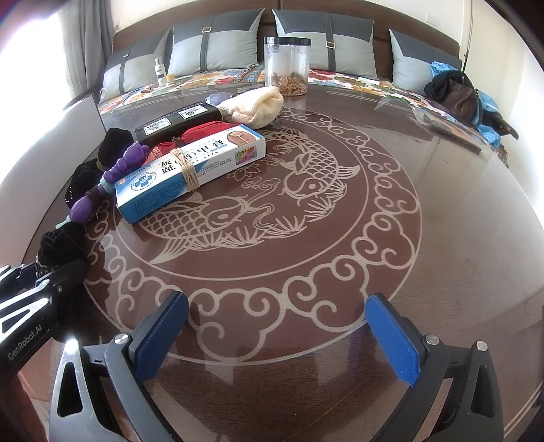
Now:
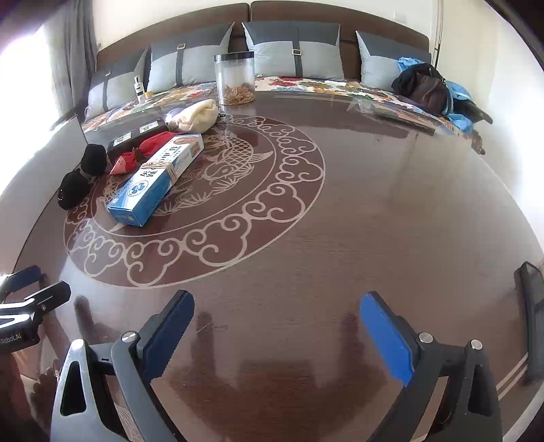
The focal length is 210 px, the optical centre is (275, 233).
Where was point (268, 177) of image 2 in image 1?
[367, 203]
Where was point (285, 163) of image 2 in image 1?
[379, 185]
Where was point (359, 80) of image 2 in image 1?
[390, 80]
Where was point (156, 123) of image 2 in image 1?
[203, 108]
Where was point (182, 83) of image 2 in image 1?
[206, 68]
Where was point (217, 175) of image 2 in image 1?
[304, 192]
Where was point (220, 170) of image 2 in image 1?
[306, 184]
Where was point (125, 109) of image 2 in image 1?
[144, 92]
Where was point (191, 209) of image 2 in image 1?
[281, 243]
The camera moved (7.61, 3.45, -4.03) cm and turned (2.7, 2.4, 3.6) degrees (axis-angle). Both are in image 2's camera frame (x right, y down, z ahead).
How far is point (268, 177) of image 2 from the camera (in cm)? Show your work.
Same point in image 1: (367, 203)
Lens distortion: too large to triangulate
Depth ≈ 20.7 cm
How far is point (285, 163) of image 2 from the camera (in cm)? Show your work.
Same point in image 1: (379, 185)
Lens distortion: too large to triangulate
Depth ≈ 22.3 cm
